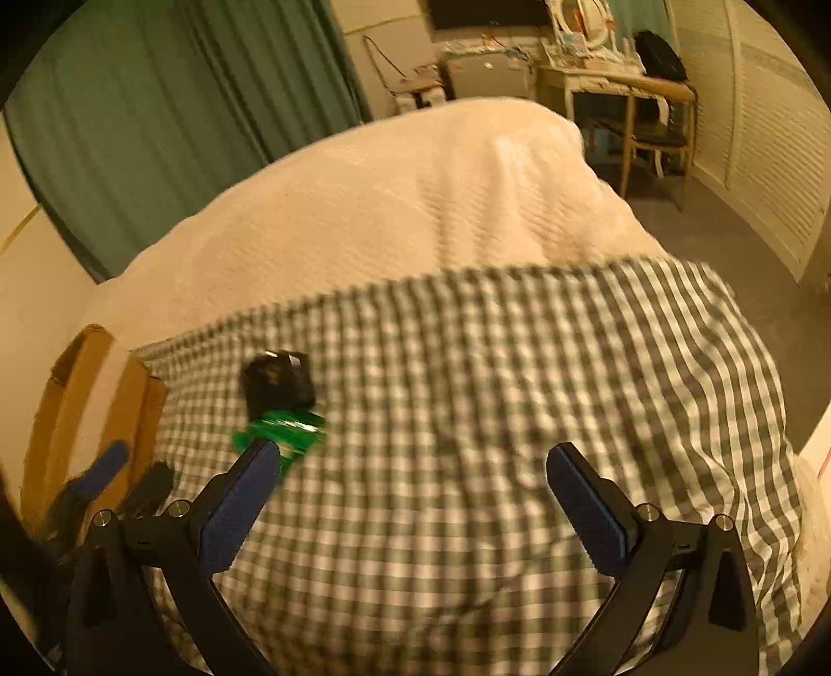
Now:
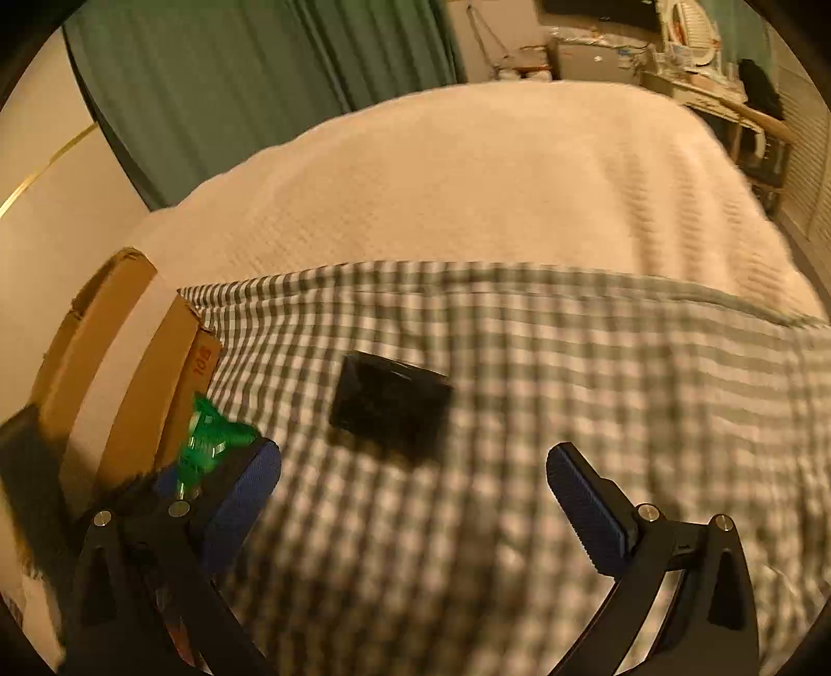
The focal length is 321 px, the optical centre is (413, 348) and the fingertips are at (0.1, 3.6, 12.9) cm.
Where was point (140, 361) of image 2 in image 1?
[109, 410]
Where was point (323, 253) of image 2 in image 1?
[230, 306]
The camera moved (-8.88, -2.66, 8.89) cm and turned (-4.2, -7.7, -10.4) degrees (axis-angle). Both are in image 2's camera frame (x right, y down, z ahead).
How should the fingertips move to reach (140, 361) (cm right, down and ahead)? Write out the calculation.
In image 1: (109, 410)
Lens distortion: too large to triangulate
Depth ≈ 18.2 cm
Right of the camera ≈ -21.4 cm
Down from the camera ≈ 1.0 cm
Offset = (right, down, depth) - fingertips = (-21.4, 1.0, 18.2) - (0.1, 3.6, 12.9) = (-21.5, -2.6, 5.3) cm
Between the fingers? no
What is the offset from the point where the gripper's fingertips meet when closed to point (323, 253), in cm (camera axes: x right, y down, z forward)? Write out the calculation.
In image 1: (230, 306)
Lens distortion: too large to triangulate
Depth ≈ 28.1 cm
Right of the camera ≈ -8.4 cm
Down from the camera ≈ -8.8 cm
Offset = (right, down, depth) - fingertips = (-8.4, -8.8, 28.1) - (0.1, 3.6, 12.9) = (-8.5, -12.4, 15.2) cm
Between the fingers? no
